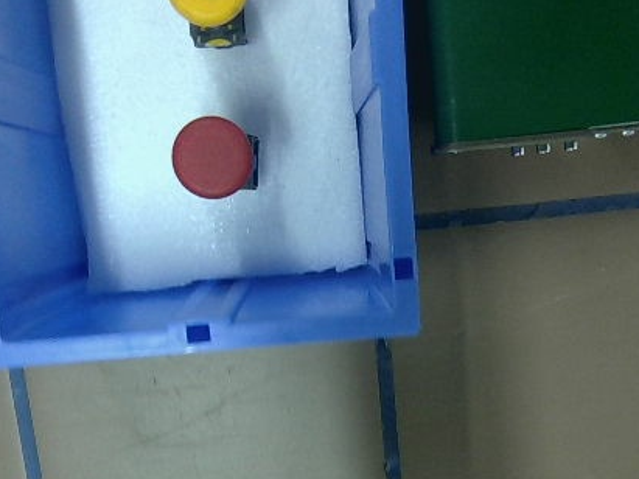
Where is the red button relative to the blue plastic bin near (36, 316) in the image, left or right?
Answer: Right
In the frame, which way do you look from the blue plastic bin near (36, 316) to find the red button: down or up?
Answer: Up
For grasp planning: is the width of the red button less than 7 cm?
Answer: Yep
